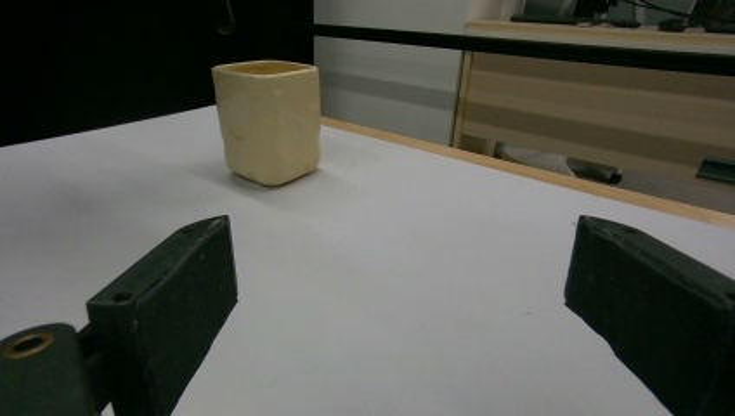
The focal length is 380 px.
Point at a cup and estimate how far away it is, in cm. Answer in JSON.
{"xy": [267, 122], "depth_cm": 34.5}
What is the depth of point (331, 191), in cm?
38.1
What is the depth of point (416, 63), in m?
1.531
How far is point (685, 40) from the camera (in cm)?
105.5
